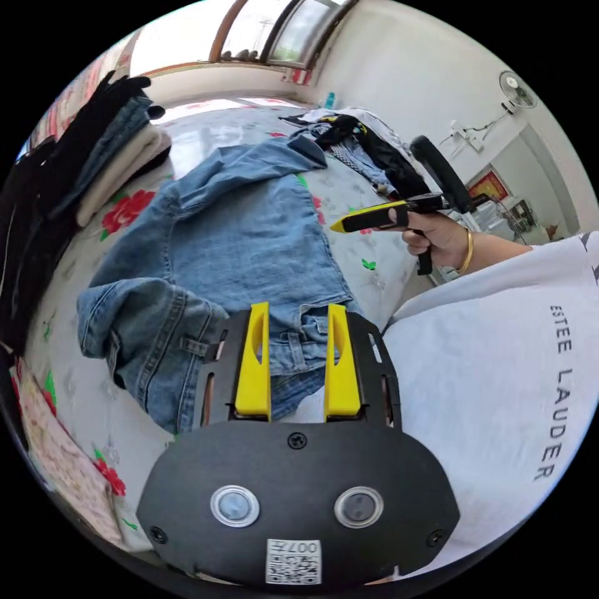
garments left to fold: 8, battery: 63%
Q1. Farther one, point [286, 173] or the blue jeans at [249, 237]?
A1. point [286, 173]

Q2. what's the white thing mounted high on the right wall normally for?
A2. Blowing air to cool the room

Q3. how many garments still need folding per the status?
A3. There are 8 garments left to fold.

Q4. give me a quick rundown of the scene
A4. A blue denim garment is spread on a floral-covered surface, with folded clothes on the left and a loose pile of clothes further back. A black gripper with yellow jaws is in the foreground, and a person on the right holds another black and yellow tool. There's a window at the top and a pale wall behind.

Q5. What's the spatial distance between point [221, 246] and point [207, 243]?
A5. 0.9 inches

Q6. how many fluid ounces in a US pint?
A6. 16 fluid ounces

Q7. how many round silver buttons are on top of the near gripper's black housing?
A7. There are two round silver buttons.

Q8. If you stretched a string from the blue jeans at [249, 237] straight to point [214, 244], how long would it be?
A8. 2.1 inches

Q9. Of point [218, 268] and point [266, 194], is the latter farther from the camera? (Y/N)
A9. Y

